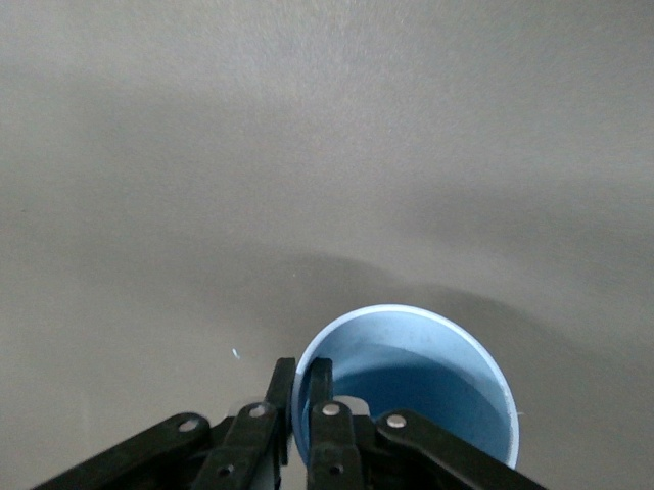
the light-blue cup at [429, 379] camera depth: 0.180 m
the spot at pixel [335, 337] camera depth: 0.164 m
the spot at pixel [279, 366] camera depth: 0.152 m
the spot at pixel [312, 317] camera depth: 0.251 m
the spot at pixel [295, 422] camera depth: 0.133 m
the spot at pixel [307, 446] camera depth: 0.130 m
